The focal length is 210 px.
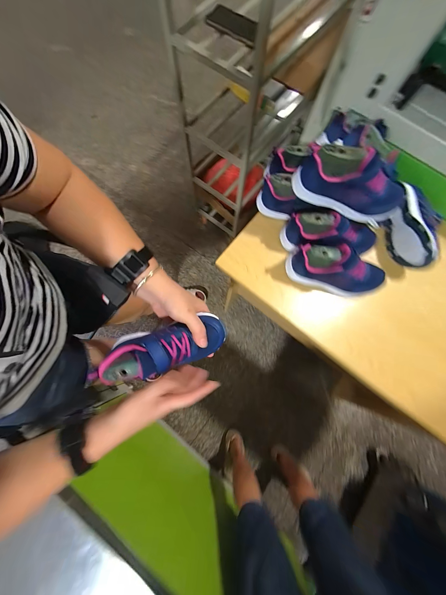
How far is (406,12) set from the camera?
0.356m

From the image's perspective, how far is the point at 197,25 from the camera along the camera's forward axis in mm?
552

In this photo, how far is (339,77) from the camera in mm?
464

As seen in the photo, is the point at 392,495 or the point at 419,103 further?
the point at 392,495

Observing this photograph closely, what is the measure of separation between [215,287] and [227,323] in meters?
0.228

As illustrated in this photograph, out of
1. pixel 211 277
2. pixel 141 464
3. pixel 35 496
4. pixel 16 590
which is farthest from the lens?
pixel 211 277

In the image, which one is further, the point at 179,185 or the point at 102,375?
the point at 179,185

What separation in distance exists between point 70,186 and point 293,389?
1205mm

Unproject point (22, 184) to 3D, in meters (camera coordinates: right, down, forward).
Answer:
(-0.208, -0.117, 0.219)

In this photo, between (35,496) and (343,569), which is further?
(343,569)

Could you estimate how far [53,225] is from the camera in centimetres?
29.6

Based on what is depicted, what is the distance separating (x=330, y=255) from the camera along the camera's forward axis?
427mm

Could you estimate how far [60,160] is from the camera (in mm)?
272

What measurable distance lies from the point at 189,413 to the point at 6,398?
0.953 m

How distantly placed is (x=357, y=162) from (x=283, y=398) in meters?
1.078

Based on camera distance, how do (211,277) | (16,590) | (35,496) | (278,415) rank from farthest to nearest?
(211,277) > (278,415) > (16,590) > (35,496)

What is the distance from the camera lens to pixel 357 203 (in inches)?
16.06

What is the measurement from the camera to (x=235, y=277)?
1.634 feet

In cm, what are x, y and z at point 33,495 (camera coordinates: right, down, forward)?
(-22.5, 23.5, 25.1)

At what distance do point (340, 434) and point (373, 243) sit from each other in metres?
1.109

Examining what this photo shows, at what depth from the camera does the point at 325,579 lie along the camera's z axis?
1.593 ft

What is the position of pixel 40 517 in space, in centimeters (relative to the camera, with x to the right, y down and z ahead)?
(-36.3, 43.5, 42.0)

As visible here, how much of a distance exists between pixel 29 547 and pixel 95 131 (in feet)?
7.055
